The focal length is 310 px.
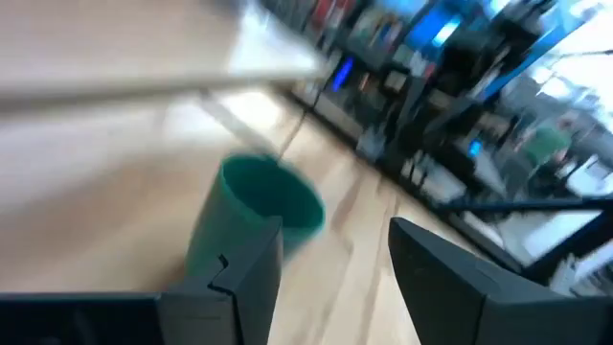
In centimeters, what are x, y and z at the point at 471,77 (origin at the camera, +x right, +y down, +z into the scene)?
(20.1, -12.2, 38.2)

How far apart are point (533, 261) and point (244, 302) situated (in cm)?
72.9

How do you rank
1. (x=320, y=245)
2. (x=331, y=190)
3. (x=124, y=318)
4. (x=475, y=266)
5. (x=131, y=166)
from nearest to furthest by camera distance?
(x=124, y=318) → (x=475, y=266) → (x=131, y=166) → (x=320, y=245) → (x=331, y=190)

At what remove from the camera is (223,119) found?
1.529 feet

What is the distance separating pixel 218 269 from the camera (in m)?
0.07

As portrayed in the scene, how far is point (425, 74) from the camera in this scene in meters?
0.41

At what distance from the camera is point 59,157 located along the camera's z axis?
0.836 ft

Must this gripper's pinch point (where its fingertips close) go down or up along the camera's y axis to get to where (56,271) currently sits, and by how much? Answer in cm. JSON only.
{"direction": "down", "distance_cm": 4.1}

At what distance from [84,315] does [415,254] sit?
0.07m

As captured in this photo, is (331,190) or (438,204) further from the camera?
(438,204)

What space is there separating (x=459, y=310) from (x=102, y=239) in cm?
24.1

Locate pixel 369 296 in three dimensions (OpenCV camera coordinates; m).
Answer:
(0.066, 0.133, 0.340)

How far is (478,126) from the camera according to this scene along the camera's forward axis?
15.04 inches

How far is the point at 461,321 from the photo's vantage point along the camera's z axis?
0.06 m

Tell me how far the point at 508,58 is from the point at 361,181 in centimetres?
29.5

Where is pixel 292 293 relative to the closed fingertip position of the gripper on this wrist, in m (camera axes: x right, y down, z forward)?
(-0.025, 0.089, 0.173)

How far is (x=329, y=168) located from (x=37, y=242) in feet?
1.36

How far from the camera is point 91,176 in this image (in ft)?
0.84

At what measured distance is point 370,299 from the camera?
33.7 cm

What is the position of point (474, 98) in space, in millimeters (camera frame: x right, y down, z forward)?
(196, -91, 365)

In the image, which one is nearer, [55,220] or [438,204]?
[55,220]

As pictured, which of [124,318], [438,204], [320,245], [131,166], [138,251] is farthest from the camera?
[438,204]

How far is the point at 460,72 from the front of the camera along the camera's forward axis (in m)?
0.39

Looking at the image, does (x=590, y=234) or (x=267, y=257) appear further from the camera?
(x=590, y=234)

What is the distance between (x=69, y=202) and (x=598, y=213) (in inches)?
30.43

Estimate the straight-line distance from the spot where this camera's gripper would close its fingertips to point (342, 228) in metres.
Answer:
0.32

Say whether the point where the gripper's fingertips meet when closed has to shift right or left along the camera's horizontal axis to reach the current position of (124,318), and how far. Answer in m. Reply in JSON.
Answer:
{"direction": "left", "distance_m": 0.031}
